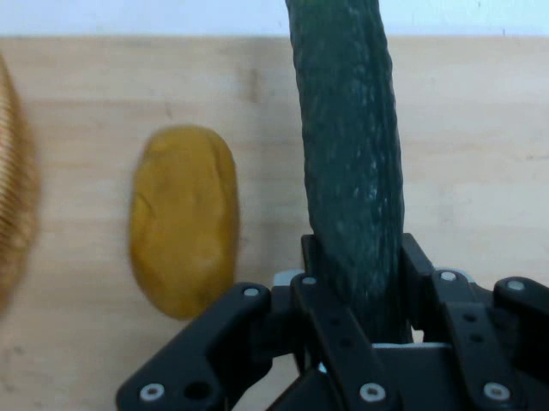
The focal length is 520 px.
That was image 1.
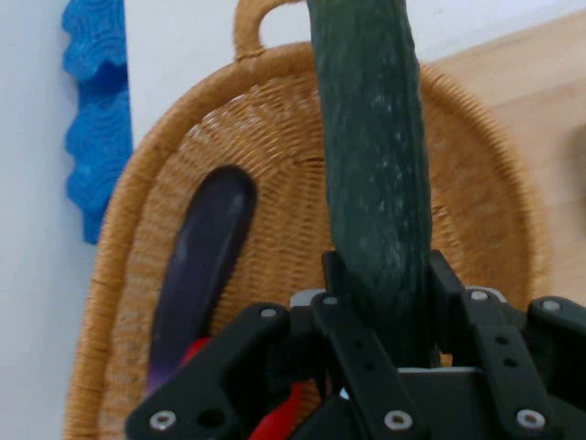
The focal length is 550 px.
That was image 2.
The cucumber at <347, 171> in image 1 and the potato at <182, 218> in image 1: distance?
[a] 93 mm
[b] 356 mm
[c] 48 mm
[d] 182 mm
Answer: a
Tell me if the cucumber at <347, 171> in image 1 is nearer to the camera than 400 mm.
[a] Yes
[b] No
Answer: a
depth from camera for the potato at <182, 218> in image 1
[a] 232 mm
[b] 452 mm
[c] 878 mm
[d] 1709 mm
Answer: a
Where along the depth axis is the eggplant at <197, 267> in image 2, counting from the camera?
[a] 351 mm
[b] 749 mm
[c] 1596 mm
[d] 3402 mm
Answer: a
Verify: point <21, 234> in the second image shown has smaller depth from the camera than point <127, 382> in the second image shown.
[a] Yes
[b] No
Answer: b
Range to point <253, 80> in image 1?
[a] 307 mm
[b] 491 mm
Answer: a
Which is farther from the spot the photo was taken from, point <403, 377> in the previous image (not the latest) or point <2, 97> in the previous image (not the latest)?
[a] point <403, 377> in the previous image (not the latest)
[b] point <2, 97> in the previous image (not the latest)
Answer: b
